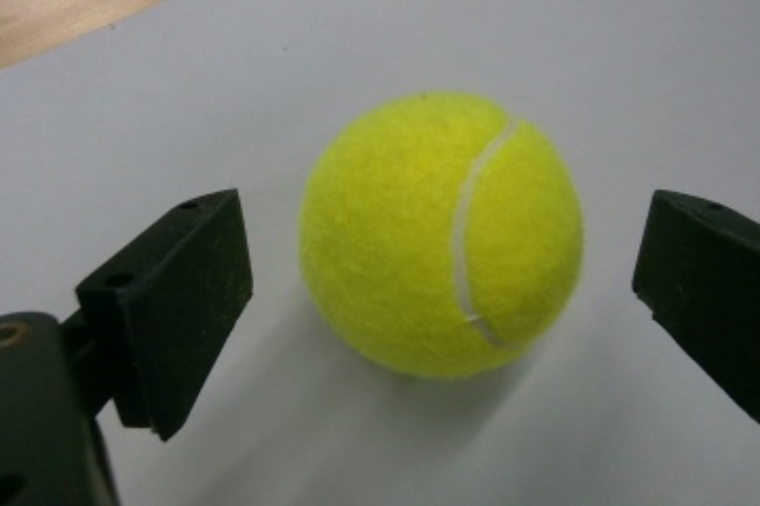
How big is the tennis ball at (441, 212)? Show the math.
True span: about 5.7 cm
Edges: (441, 93), (441, 376)
Span in pixels = 376 - 93 = 283 px
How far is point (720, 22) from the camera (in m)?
0.21
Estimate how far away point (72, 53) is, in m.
0.16
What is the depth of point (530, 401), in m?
0.13
